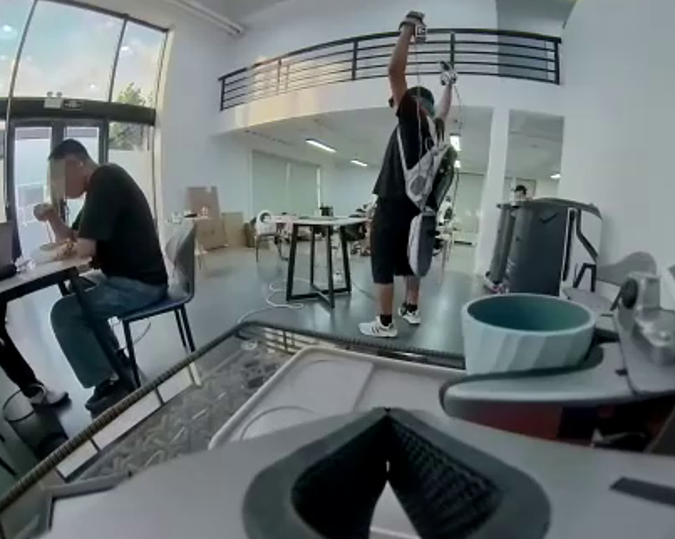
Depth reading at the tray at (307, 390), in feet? ~1.0 ft
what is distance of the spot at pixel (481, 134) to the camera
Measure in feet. ~12.1 ft
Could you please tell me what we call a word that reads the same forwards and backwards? A palindrome
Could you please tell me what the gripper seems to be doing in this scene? Handling a cup near a tray
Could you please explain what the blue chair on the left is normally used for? It is normally used for sitting on.
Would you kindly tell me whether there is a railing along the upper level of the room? Yes, a dark railing runs along the upper level.
